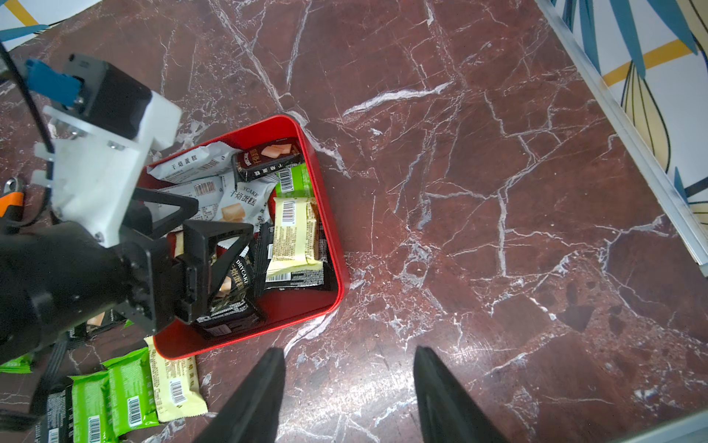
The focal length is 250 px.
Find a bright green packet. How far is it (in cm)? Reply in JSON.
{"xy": [134, 409], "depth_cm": 27.3}
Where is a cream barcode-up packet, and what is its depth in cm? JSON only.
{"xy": [180, 402], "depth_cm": 27.0}
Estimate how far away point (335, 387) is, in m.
0.262
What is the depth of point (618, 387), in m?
0.230
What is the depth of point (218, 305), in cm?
25.4
